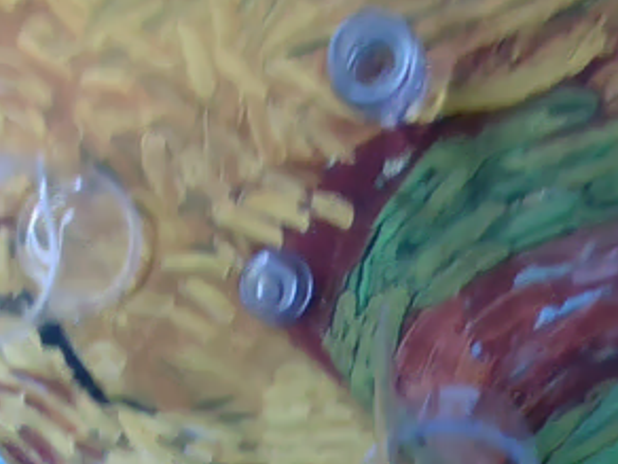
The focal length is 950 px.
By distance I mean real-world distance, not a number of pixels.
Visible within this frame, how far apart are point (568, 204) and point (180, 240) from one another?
19.8cm

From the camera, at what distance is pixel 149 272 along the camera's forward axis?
506 mm

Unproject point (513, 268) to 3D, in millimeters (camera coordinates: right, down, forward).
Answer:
(102, 18, 470)

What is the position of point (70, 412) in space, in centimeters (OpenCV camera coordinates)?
(-12.4, 9.5, 51.7)

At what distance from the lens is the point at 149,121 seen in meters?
0.503

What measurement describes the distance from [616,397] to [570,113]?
14.3cm

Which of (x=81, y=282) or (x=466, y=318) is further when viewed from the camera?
(x=81, y=282)

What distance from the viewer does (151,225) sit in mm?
505

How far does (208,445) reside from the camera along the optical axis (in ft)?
1.652

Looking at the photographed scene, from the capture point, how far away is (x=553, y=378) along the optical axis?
46.8 centimetres

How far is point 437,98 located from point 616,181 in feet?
0.321

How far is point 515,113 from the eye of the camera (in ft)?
1.533

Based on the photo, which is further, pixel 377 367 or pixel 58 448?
pixel 58 448

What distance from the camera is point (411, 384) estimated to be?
482 mm

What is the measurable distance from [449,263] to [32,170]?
0.729ft

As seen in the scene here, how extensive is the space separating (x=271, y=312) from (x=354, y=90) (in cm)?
13.3

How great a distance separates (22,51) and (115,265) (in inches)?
4.73

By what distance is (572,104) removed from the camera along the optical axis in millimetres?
462

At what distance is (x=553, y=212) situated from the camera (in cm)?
46.5

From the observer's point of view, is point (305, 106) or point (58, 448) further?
point (58, 448)

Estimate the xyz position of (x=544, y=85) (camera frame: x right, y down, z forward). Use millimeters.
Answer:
(116, -72, 464)
